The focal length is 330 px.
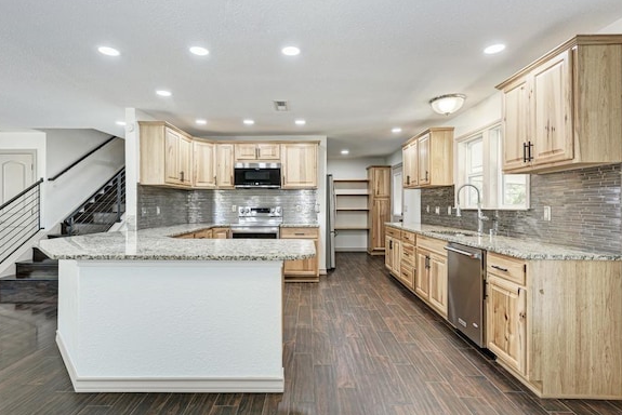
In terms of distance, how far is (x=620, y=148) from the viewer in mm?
2108

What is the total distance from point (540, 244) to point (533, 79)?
1.28 metres

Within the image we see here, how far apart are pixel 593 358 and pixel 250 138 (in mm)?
5092

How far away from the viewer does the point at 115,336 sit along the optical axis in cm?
220

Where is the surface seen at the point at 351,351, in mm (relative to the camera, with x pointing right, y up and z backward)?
(332, -1202, -2783)

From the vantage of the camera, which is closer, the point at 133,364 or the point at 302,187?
the point at 133,364

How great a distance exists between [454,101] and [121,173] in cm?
530

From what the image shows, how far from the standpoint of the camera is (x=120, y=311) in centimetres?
219

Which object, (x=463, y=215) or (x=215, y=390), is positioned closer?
(x=215, y=390)

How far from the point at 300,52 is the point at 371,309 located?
285 cm

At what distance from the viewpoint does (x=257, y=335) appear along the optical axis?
2.21 meters

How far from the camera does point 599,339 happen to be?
2.16 metres

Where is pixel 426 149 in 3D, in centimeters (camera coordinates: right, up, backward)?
(163, 82, -468)

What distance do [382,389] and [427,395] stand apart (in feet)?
0.94

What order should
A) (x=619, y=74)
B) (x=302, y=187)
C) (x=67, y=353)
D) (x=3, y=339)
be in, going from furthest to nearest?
(x=302, y=187) → (x=3, y=339) → (x=67, y=353) → (x=619, y=74)

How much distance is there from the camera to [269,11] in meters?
1.99

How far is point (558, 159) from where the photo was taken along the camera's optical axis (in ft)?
7.33

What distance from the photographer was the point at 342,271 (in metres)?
6.08

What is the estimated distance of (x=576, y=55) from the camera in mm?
2092

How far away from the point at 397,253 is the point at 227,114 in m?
3.18

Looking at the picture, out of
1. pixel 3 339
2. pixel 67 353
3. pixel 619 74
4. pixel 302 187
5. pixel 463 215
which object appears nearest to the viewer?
pixel 619 74

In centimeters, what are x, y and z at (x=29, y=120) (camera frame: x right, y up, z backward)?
(-396, 123, -454)

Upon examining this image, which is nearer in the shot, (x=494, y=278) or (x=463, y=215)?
(x=494, y=278)
